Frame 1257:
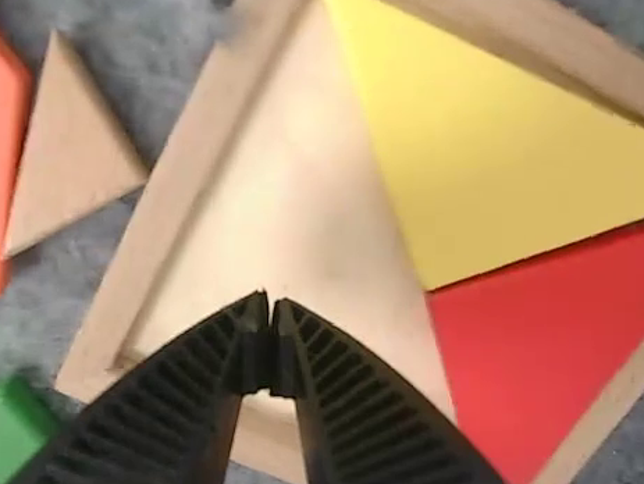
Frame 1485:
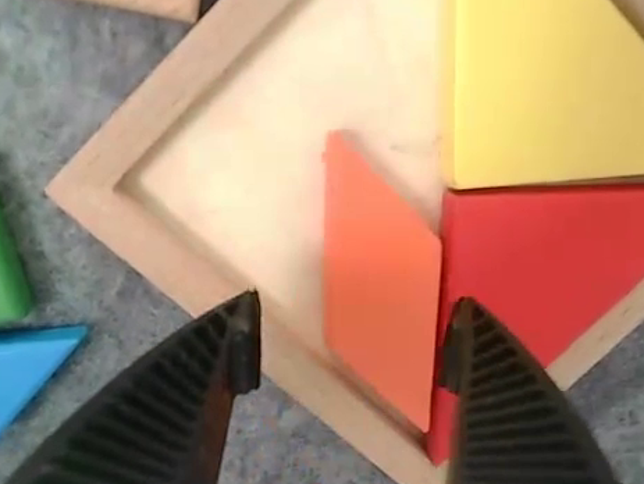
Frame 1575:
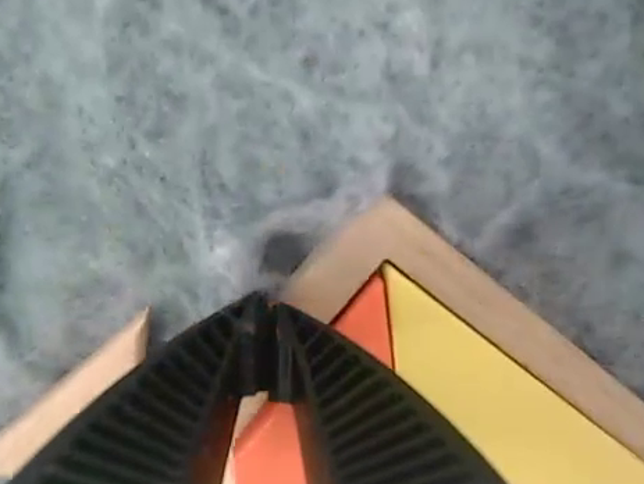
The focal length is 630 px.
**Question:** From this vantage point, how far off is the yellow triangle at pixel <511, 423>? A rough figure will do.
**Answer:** 0.14 m

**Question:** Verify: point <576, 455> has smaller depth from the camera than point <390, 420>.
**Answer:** no

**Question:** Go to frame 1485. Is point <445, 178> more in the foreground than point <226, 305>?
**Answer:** no

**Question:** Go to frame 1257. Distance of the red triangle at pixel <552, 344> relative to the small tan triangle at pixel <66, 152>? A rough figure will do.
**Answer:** 0.12 m

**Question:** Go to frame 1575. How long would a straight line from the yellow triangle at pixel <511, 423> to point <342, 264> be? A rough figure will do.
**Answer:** 0.05 m

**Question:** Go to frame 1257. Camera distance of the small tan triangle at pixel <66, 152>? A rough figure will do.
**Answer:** 0.13 m

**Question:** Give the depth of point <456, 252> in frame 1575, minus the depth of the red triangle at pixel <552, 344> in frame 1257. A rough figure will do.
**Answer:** -0.02 m

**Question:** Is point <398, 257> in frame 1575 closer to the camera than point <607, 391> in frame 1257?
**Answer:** yes

